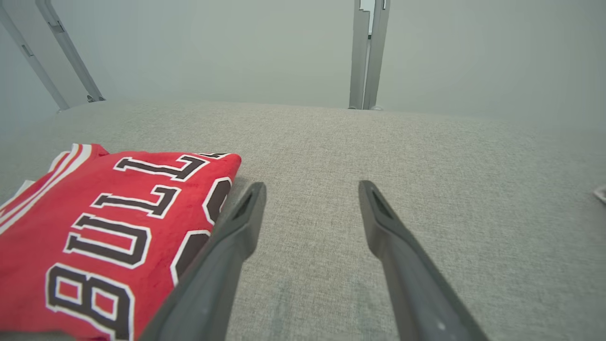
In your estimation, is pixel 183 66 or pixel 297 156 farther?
pixel 183 66

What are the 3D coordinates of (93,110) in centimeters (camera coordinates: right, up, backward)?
(-40.6, 11.4, -44.0)

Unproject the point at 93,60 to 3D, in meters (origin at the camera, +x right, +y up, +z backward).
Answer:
(-0.744, 0.384, -0.800)

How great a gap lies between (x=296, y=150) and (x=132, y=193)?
0.159 meters

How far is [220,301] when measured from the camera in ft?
0.212

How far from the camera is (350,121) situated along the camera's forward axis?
32.9 cm

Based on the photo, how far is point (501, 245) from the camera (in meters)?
0.165

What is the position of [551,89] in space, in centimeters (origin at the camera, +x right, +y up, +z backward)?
(55.6, 17.5, -49.0)

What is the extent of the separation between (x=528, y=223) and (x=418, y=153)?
111 mm

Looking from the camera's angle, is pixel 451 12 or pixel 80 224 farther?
pixel 451 12

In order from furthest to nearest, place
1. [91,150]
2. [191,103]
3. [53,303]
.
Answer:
1. [191,103]
2. [91,150]
3. [53,303]

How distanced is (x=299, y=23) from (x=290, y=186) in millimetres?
513

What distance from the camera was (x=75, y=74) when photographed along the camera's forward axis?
0.837m

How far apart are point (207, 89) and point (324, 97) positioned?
1.270 ft

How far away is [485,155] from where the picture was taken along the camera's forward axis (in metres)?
0.247

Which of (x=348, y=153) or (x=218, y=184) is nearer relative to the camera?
(x=218, y=184)

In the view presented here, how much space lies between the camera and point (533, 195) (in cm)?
19.9

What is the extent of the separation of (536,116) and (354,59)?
45.5 centimetres

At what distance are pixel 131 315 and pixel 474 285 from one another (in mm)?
203

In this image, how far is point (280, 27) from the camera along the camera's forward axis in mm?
587

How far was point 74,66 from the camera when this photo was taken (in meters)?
0.823

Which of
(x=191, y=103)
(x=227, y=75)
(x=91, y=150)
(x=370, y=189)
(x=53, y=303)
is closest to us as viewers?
(x=370, y=189)

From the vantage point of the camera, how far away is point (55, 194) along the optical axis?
0.169m
